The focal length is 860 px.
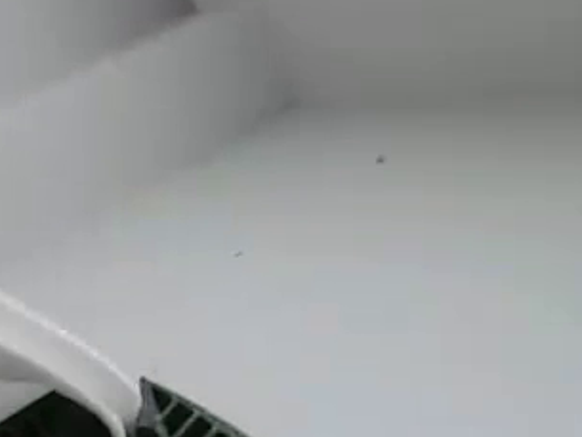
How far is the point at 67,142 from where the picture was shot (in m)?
1.020

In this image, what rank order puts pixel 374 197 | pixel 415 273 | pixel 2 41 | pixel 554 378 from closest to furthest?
pixel 554 378
pixel 415 273
pixel 374 197
pixel 2 41

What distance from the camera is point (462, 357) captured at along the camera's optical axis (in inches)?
20.42

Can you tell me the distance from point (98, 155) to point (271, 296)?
17.60 inches

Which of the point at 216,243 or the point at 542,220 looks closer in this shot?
the point at 542,220

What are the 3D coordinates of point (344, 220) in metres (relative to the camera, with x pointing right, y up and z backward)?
(0.045, -0.002, -0.763)

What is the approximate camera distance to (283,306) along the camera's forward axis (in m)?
0.651

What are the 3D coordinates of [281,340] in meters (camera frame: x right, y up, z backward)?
(-0.006, -0.085, -0.604)

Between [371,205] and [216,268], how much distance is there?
145 mm

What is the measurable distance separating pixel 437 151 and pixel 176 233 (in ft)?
0.870

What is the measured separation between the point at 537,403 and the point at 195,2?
858 mm

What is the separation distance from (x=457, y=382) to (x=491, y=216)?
20.9 cm

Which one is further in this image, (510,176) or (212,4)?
(212,4)

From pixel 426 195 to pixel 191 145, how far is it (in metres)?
0.428

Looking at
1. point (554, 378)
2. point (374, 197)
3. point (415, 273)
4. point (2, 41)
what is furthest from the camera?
point (2, 41)

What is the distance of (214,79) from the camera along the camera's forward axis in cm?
111.3

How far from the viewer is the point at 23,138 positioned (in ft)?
3.260

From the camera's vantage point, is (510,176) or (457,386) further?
(510,176)

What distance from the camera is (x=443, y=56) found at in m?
0.918

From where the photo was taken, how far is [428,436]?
0.463m

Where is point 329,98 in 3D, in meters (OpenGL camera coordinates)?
(0.045, 0.146, -1.082)

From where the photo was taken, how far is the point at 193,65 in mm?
1100

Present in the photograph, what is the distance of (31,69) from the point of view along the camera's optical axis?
1.085 metres
